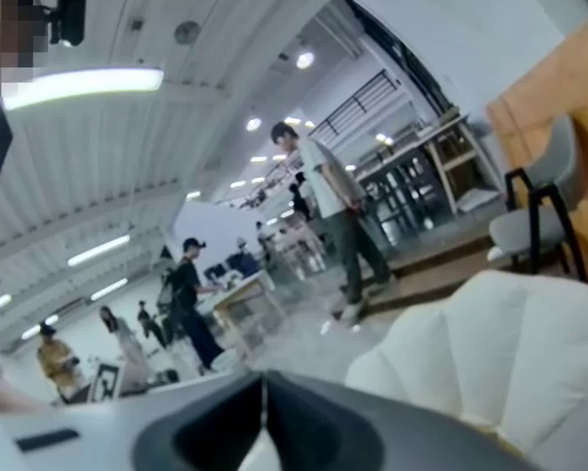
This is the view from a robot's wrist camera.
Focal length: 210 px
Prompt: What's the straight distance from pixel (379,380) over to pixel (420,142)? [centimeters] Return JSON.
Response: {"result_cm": 194}

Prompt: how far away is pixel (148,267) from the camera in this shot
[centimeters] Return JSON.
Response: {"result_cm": 395}

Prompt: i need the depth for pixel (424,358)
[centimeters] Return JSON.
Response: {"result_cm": 47}

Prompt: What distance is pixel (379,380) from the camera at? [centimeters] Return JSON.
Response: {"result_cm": 51}

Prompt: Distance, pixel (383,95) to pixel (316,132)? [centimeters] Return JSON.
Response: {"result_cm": 268}

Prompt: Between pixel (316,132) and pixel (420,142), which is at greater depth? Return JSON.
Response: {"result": "pixel (316,132)"}

